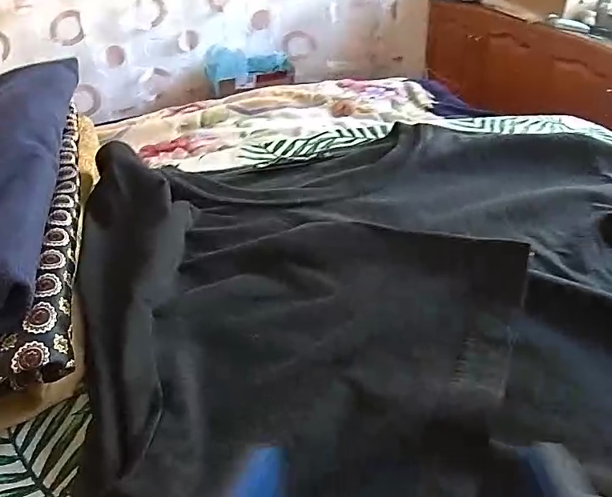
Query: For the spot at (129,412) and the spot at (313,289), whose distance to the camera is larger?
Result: the spot at (313,289)
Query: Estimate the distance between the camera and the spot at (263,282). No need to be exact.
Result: 26cm
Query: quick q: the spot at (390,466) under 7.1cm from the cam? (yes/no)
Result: no
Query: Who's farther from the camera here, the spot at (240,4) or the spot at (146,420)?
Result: the spot at (240,4)
